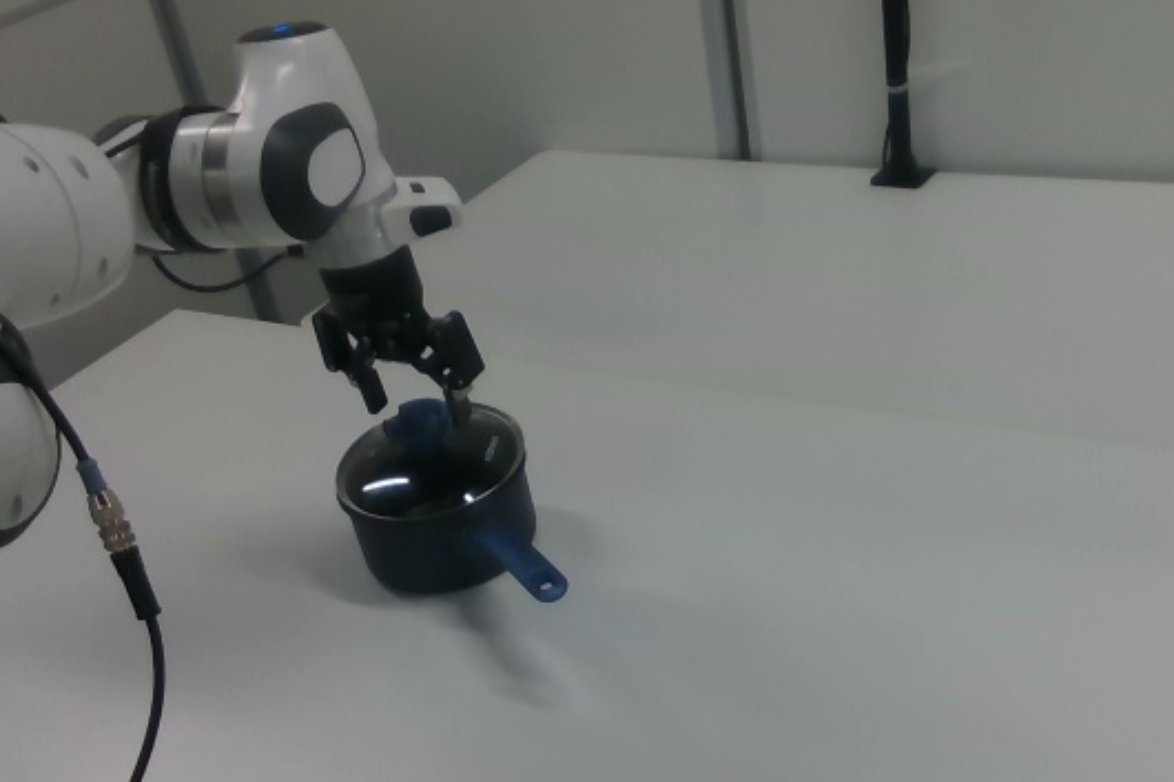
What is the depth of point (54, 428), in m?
0.644
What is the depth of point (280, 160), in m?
0.924
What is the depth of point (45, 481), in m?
0.636
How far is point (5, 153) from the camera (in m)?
0.693
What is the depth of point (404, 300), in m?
1.102
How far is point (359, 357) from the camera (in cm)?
115.8
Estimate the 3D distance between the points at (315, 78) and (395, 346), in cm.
23.7
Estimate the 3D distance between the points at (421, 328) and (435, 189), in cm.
11.6
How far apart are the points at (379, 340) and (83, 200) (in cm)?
42.6
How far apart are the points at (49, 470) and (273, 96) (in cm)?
40.5
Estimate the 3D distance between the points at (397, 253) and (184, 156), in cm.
19.9
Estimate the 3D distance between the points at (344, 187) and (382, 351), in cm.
20.4
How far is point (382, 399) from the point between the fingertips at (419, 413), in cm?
4.4
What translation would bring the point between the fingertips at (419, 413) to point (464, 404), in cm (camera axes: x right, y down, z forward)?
4.6, -0.6, -3.7
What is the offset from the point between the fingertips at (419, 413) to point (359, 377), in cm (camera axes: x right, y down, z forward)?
-5.2, -3.1, -0.6
